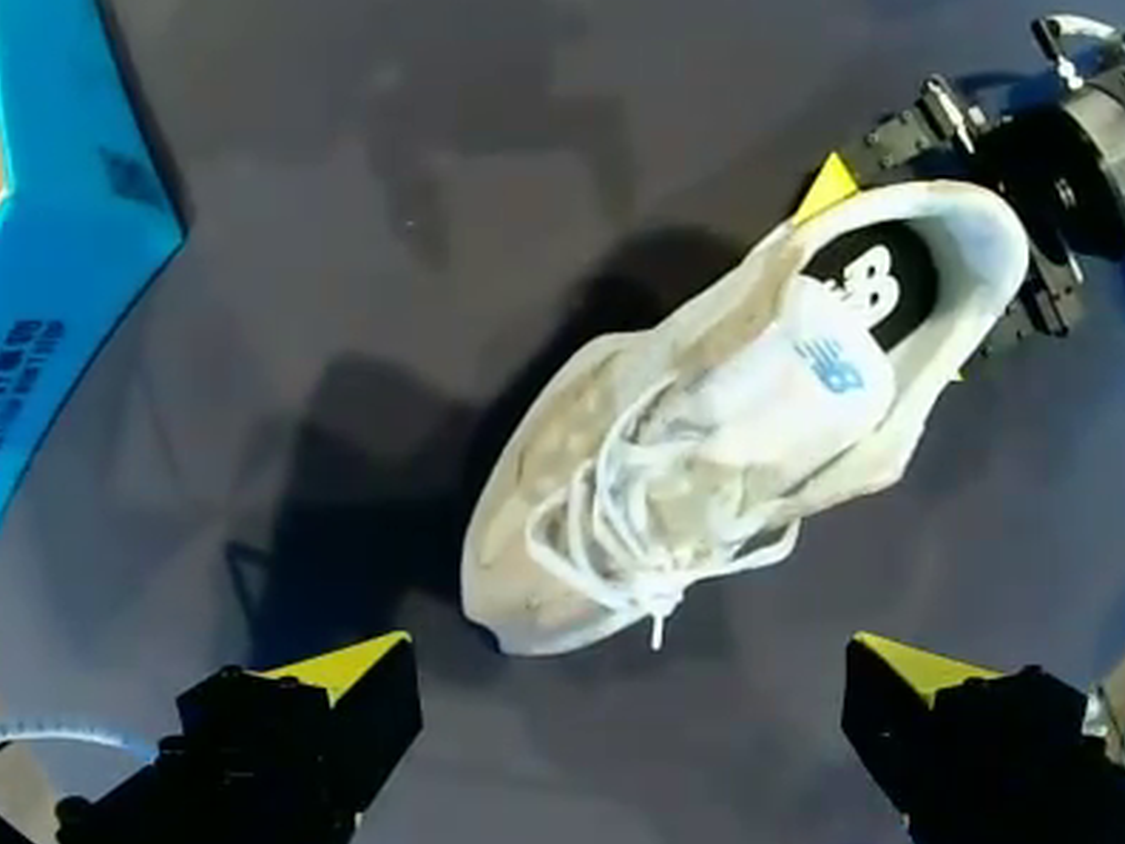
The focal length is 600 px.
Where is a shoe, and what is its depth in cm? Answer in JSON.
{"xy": [669, 467], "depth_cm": 21.8}
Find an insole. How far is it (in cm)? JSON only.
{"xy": [882, 268], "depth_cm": 25.6}
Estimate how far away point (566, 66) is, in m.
0.274
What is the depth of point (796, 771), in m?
0.330
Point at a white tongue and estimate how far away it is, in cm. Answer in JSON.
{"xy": [805, 387], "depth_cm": 20.7}
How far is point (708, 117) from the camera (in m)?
0.282
